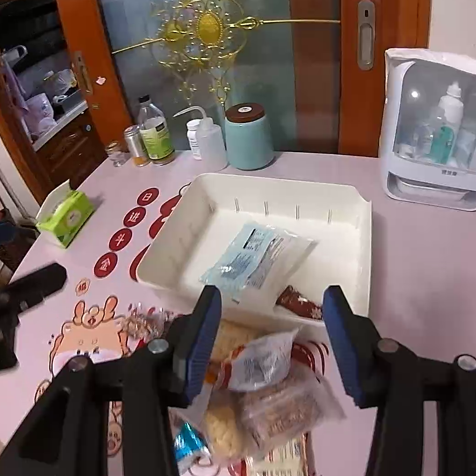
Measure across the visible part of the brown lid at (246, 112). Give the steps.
True span ≈ 8.6 cm
Endpoints: (225, 115), (264, 110)
Span in the image = √((264 - 225)² + (115 - 110)²) = 39 px
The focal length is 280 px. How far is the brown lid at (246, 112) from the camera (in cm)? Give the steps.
Distance from the camera = focal length × true span / span in the image = 280 × 8.6 / 39 = 61.7 cm
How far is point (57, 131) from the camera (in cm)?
115.9
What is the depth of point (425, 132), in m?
0.44
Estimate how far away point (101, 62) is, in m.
0.59
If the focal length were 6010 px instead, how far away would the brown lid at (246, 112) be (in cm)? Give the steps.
Distance from the camera = focal length × true span / span in the image = 6010 × 8.6 / 39 = 1325.3 cm
